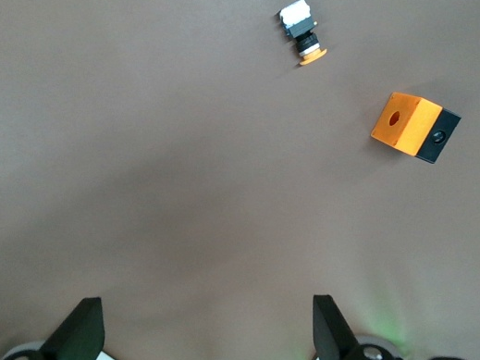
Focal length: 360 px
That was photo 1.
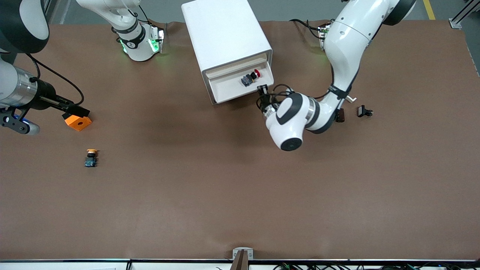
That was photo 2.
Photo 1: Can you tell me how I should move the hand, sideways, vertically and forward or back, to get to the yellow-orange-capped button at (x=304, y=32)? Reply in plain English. 10.8 cm right, 20.5 cm up and 32.1 cm forward in the gripper frame.
